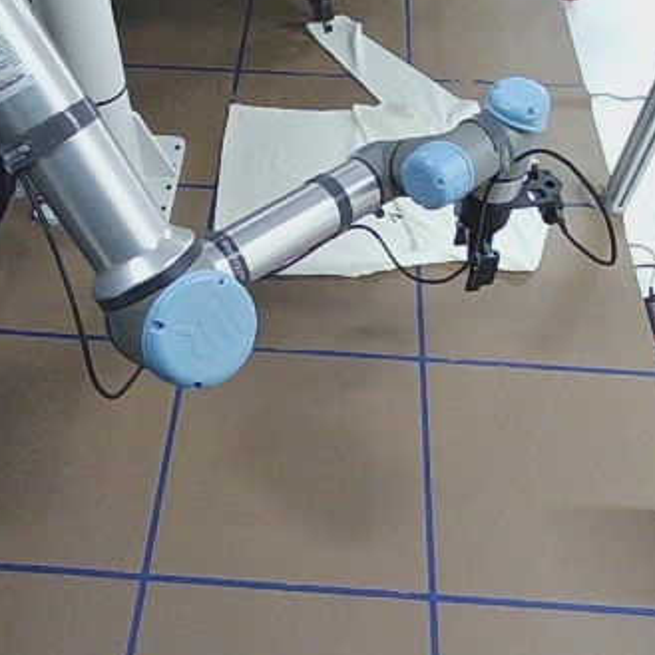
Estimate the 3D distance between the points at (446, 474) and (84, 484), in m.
0.54
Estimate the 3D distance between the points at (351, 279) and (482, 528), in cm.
50.6
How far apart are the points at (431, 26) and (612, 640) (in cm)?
147.6
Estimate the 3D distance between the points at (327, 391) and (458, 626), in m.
0.41
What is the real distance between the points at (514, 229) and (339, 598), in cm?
80.0
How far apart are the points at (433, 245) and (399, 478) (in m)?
0.48
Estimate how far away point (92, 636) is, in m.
0.98
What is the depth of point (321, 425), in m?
1.16
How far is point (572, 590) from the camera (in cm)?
100.9
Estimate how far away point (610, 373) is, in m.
1.22
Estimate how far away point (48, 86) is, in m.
0.61
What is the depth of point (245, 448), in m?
1.14
